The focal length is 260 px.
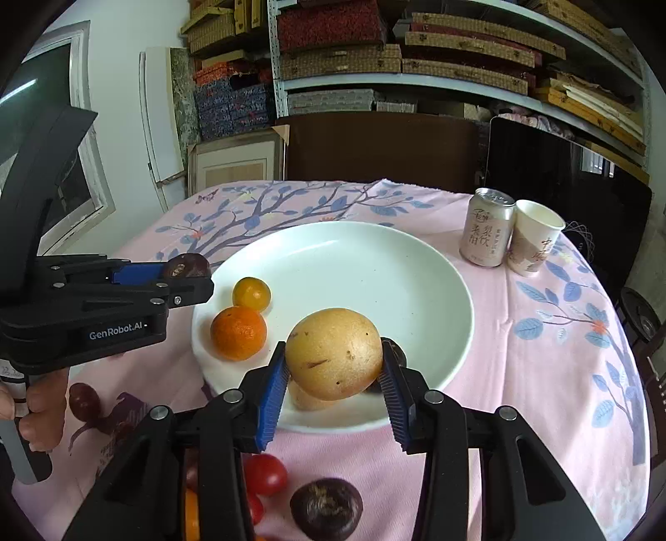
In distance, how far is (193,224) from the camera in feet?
1.45

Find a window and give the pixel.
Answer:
(78, 186)

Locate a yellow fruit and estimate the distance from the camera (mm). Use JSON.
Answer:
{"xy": [334, 354], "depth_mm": 95}

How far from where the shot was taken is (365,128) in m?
0.92

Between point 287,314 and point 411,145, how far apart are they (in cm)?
94.4

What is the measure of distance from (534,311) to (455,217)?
22.2 cm

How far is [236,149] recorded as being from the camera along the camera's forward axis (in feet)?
3.57

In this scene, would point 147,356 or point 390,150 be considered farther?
point 390,150

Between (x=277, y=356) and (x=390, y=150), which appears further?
(x=390, y=150)

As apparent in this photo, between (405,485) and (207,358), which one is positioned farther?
(207,358)

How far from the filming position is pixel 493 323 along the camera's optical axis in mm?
222

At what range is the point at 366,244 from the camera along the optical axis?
310mm

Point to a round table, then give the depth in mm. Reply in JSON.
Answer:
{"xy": [520, 357], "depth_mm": 186}

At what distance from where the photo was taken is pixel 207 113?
1.13 meters

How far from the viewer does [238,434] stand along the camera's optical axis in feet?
0.20

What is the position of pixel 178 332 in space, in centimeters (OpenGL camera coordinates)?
(-16.8, -5.3, -23.6)

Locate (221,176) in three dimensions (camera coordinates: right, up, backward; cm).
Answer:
(-59.2, 56.2, -117.0)

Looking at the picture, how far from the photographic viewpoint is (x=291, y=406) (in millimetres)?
162

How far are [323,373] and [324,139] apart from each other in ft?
3.68

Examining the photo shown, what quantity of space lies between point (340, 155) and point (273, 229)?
784 millimetres
